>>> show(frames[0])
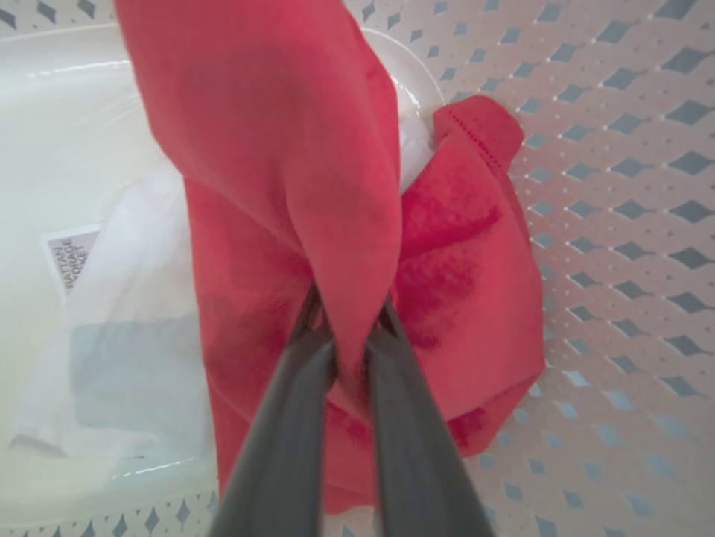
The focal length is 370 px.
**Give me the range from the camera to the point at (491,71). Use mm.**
129

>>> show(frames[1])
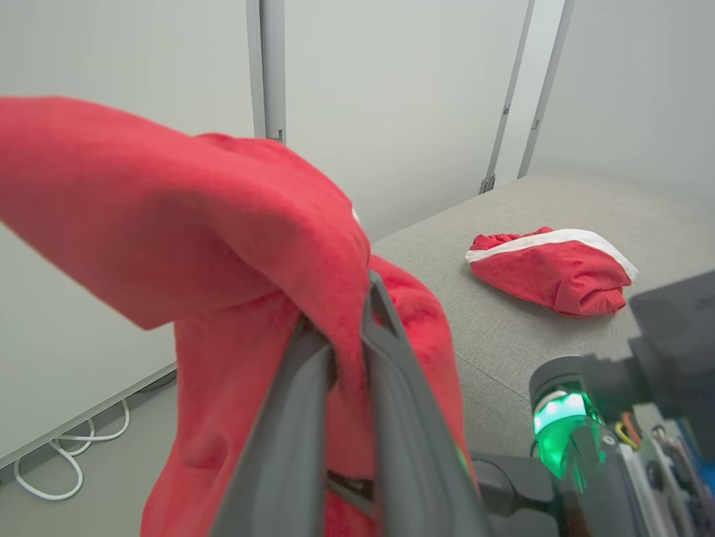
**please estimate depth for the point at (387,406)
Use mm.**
67

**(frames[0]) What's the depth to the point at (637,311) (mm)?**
108

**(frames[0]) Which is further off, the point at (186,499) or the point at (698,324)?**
point at (186,499)

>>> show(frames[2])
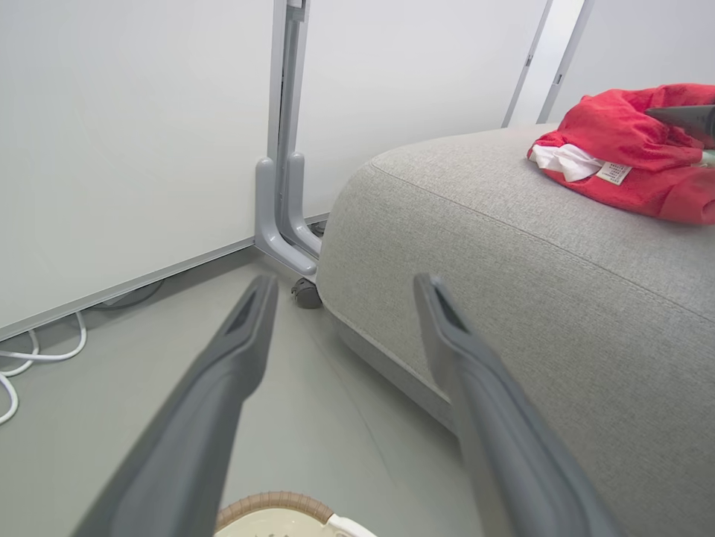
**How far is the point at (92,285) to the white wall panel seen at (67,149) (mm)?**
205

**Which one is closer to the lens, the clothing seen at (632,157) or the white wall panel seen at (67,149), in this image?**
clothing

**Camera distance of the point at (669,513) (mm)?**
299

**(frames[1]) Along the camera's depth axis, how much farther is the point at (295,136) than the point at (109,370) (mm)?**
107

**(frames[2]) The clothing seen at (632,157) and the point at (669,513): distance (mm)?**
323

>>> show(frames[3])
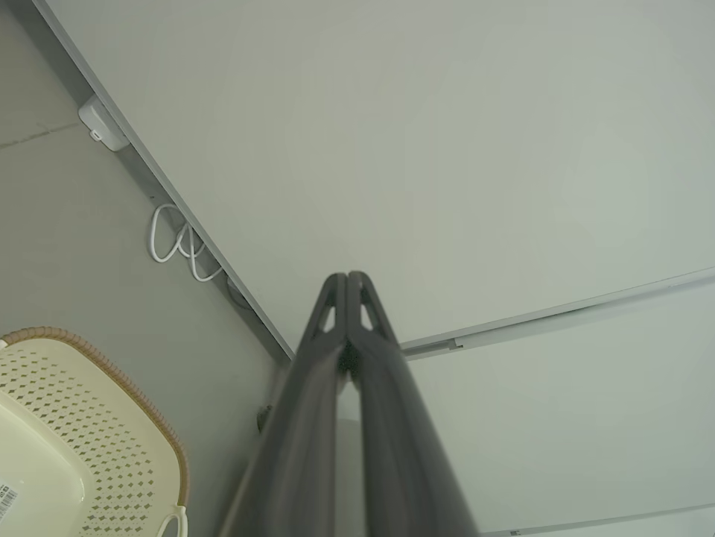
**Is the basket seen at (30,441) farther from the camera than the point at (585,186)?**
no

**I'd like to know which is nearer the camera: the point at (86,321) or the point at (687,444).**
point at (86,321)

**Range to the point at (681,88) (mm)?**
559

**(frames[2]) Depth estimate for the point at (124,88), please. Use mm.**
443

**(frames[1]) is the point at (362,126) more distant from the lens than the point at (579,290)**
yes

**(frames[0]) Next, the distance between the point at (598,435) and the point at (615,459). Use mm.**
8

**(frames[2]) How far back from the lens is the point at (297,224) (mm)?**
801

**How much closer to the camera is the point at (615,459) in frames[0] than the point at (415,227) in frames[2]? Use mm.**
286

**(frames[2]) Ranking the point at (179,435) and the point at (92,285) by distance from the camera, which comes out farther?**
point at (92,285)

